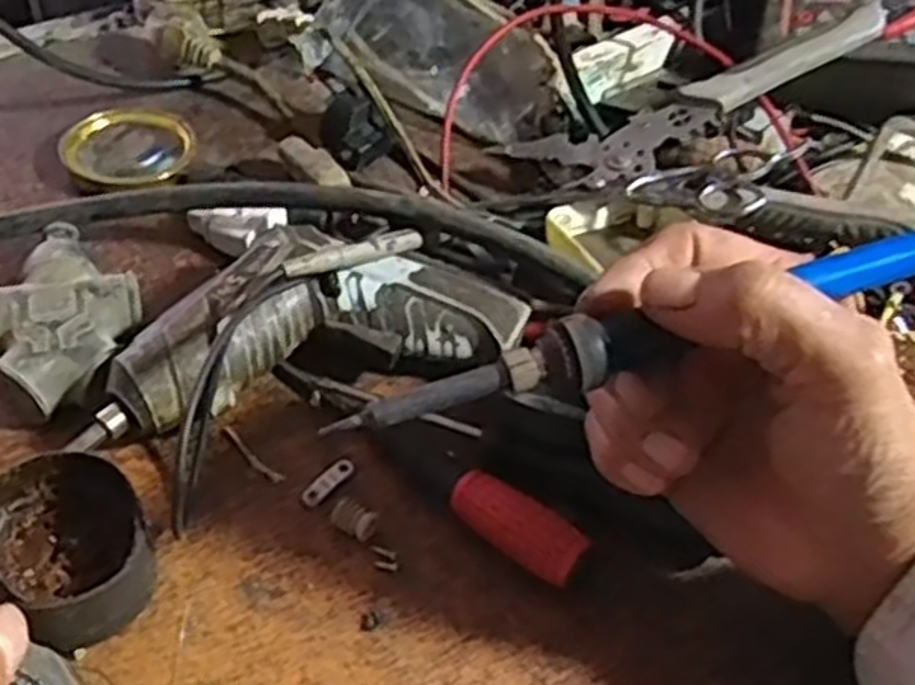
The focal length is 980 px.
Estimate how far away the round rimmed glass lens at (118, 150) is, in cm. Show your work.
Opposite edges: (57, 155), (196, 142)
Real size ≈ 7.3 cm
Apparent size = √((196 - 57)² + (155 - 142)²) = 140 px
Distance from the camera = focal length · real size / apparent size = 980 · 7.3 / 140 = 51.1 cm
